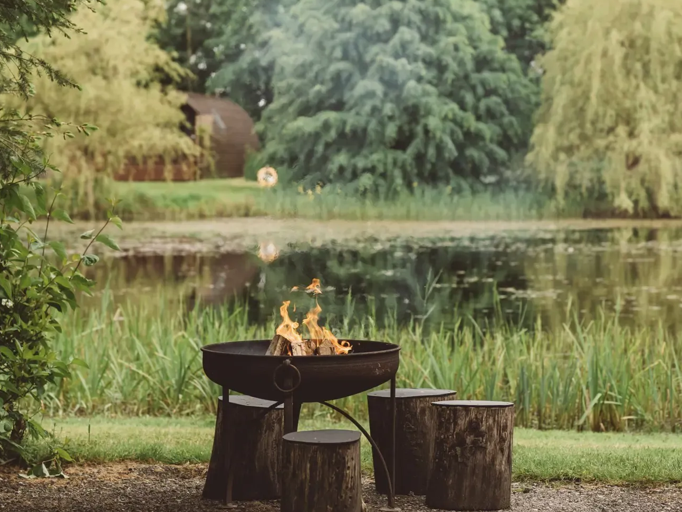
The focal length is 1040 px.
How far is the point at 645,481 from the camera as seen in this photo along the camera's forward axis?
524 centimetres

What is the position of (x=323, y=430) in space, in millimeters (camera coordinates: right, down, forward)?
(-72, 698, 4165)

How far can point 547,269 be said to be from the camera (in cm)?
1855

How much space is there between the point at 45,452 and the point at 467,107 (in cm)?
1775

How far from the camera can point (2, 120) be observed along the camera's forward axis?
205 inches

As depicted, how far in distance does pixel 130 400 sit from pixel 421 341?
8.59 ft

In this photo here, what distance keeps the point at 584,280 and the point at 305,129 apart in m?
6.97

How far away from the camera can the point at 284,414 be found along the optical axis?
4.61m

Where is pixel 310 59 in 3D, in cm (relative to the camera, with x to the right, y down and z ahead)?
(-64, -419, 2230)

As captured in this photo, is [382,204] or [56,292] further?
[382,204]

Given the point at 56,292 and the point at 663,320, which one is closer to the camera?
the point at 56,292

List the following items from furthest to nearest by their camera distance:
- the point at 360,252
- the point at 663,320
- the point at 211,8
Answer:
the point at 211,8
the point at 360,252
the point at 663,320

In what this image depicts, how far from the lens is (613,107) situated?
19.9 meters

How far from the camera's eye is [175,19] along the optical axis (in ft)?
84.4

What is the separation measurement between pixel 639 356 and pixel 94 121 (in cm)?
1542

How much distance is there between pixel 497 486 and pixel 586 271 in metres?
14.1

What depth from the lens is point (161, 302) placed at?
982 centimetres

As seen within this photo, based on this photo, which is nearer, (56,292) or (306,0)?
(56,292)

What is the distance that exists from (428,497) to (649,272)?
14.3 metres

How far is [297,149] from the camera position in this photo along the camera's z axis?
74.7 ft

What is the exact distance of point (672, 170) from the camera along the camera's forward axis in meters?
19.4

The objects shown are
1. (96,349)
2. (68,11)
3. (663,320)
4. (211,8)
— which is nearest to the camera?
(68,11)

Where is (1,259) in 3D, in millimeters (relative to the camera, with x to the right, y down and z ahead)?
(-1697, 17, 5230)
